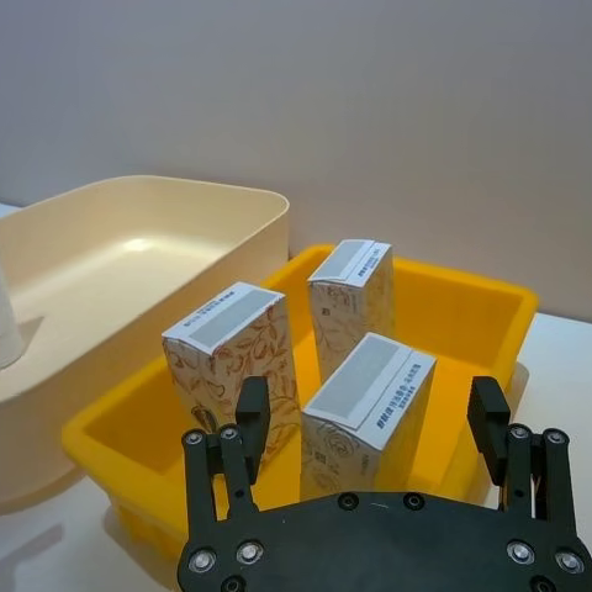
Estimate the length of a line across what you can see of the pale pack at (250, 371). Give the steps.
Physical size ≈ 6.8 cm
Opposite edges: (174, 381), (294, 366)
Apparent size = √((294 − 174)² + (381 − 366)²) = 121 px
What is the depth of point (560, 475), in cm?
13.8
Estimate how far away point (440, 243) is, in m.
0.447
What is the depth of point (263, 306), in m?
0.255
